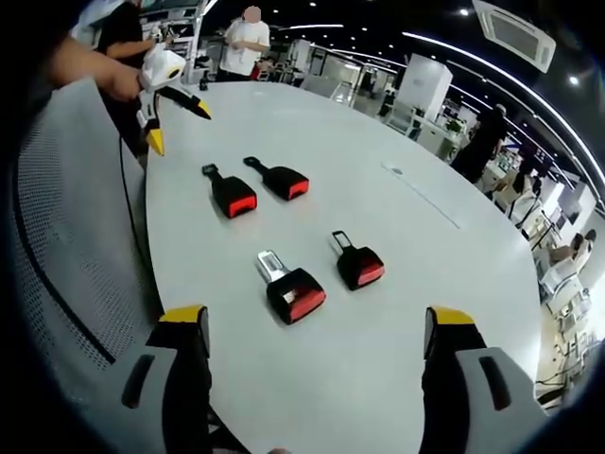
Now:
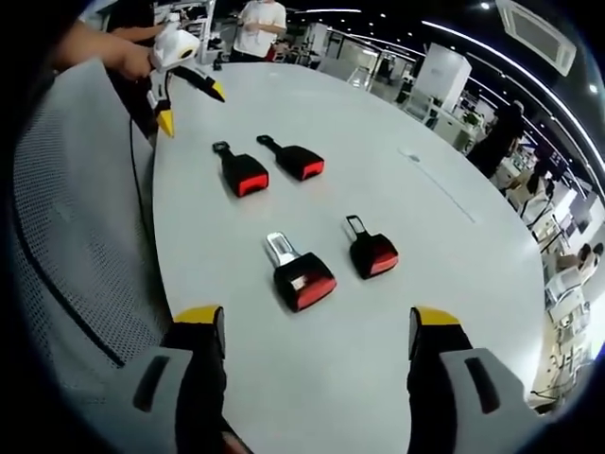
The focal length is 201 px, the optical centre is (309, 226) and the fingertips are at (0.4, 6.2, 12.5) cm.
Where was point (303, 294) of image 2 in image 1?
[294, 307]
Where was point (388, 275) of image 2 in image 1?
[375, 285]
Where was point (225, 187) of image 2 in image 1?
[215, 209]
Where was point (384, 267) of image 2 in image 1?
[371, 277]
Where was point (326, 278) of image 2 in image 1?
[316, 291]
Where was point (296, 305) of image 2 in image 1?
[289, 318]
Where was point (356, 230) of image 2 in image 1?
[342, 244]
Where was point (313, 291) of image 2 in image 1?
[304, 304]
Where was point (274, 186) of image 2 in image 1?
[262, 207]
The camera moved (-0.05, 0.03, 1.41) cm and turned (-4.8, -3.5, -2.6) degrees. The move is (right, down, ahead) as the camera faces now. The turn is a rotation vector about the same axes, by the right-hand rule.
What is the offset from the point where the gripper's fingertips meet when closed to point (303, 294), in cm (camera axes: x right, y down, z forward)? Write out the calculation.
Same point in image 1: (294, 307)
Lens distortion: small
Corrected for the turn = (294, 307) rotated by (4.8, 3.5, 2.6) degrees = (303, 287)
Parallax in y = 287 - 294 = -7 px, too small to triangulate
Estimated depth: about 18.3 cm
Right of the camera: about -0.6 cm
Down from the camera: about 6.4 cm
From the fingertips = (right, down, depth) - fingertips = (-0.6, 6.4, 18.3) - (0.4, 6.2, 12.5) = (-1.0, 0.2, 5.8) cm
Between the fingers? no
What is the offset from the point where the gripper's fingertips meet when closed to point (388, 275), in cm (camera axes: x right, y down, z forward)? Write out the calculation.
Same point in image 1: (375, 285)
Lens distortion: small
Corrected for the turn = (375, 285) rotated by (4.8, 3.5, 2.6) degrees = (385, 271)
Parallax in y = 271 - 275 = -4 px, too small to triangulate
Estimated depth: about 25.6 cm
Right of the camera: about 10.8 cm
Down from the camera: about 6.7 cm
From the fingertips = (right, down, depth) - fingertips = (10.8, 6.7, 25.6) - (0.4, 6.2, 12.5) = (10.4, 0.5, 13.1) cm
Between the fingers? no
